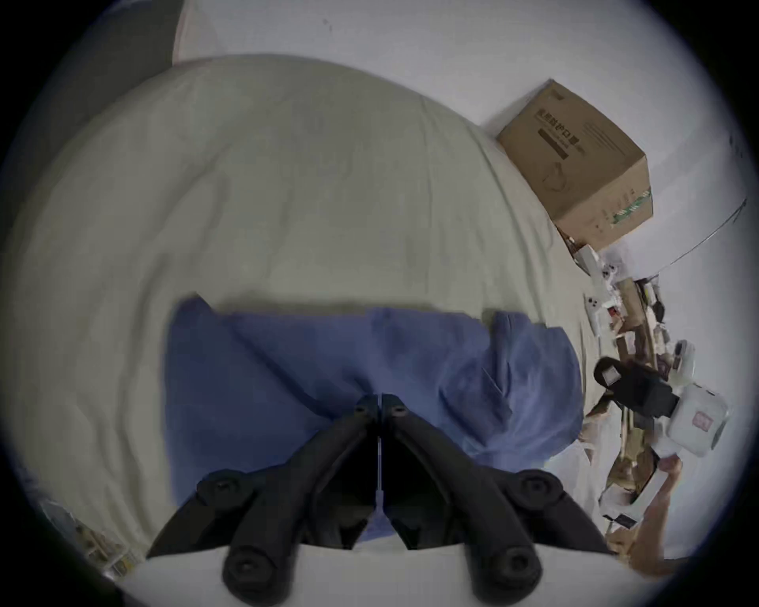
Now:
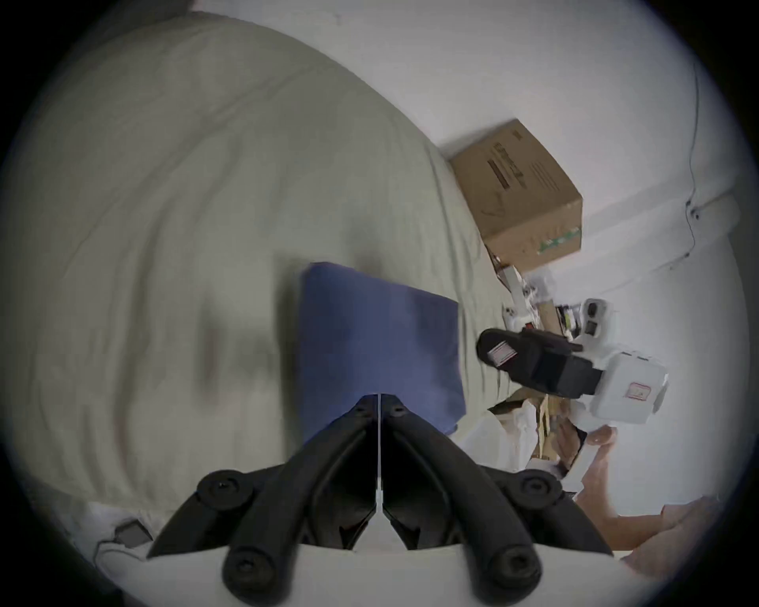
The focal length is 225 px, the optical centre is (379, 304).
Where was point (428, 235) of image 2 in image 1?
[491, 233]
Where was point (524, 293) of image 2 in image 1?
[604, 275]
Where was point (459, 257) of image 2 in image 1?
[532, 251]
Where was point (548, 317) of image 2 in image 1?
[629, 295]
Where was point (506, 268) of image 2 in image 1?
[582, 248]
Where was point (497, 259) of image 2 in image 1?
[571, 239]
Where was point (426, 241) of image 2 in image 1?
[490, 242]
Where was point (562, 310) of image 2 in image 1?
[641, 283]
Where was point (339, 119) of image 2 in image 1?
[356, 119]
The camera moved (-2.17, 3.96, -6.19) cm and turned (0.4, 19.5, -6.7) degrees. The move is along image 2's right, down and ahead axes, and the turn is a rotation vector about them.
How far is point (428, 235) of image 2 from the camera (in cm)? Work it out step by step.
Match in image 1: (491, 233)
Lens distortion: too large to triangulate
Estimated depth: about 41.4 cm
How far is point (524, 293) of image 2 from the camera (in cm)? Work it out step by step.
Match in image 1: (604, 275)
Lens distortion: too large to triangulate
Estimated depth: about 102.2 cm
